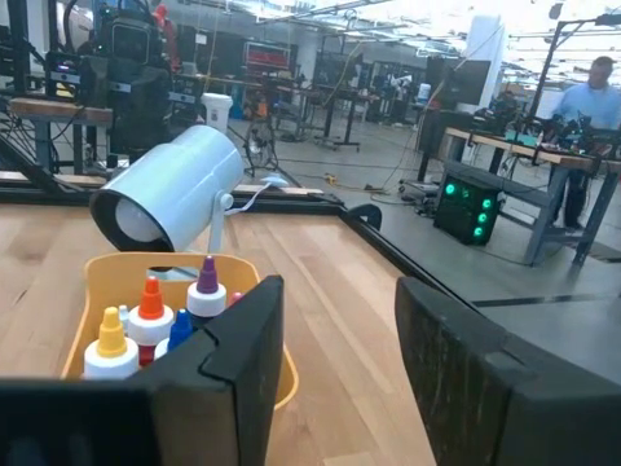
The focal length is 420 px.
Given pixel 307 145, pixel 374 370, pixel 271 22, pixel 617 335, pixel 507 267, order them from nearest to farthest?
pixel 374 370, pixel 617 335, pixel 507 267, pixel 271 22, pixel 307 145

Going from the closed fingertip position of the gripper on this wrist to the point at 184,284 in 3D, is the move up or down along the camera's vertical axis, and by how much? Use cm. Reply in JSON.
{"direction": "down", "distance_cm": 2.8}

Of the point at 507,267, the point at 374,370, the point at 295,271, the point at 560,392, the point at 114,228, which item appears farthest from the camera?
the point at 507,267

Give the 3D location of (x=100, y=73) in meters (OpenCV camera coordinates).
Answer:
(-0.272, -0.206, 0.531)

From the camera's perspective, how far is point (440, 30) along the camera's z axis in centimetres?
418.9

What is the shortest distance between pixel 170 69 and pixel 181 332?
47.9cm

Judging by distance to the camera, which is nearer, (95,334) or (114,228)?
(95,334)

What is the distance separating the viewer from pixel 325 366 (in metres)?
0.388

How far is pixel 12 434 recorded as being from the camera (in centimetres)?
3.2

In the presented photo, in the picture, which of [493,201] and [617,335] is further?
[493,201]

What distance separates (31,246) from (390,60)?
179.22 inches

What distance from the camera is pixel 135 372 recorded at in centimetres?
21.6

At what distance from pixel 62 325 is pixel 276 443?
0.761 feet

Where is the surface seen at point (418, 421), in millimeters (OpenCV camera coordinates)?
(87, 153, 340)

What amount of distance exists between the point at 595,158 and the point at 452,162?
1.161 m

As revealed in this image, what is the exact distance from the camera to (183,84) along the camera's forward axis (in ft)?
1.885

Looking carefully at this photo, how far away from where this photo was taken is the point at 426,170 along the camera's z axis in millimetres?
4616

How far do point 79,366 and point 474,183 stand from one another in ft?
11.817

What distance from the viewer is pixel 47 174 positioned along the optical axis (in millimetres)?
654

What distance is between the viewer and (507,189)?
132.17 inches

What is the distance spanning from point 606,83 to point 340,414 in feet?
12.200

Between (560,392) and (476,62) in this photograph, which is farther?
(476,62)

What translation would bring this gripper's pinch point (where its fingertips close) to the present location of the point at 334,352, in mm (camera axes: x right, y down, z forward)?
(15, 98, 301)

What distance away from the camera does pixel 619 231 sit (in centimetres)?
484.8

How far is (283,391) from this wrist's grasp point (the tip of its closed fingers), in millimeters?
161

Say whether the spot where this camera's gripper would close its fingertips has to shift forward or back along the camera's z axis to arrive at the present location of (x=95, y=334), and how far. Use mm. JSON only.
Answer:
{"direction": "forward", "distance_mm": 235}

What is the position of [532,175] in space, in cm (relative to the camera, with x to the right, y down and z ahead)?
(196.6, -51.0, 375.8)
